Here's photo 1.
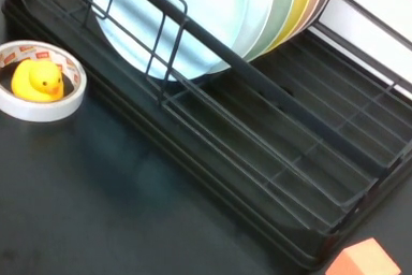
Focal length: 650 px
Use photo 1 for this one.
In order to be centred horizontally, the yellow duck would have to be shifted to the right.
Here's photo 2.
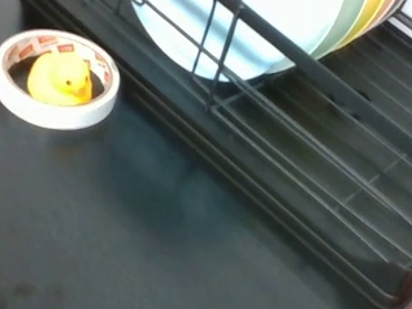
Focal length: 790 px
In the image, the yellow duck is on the left.
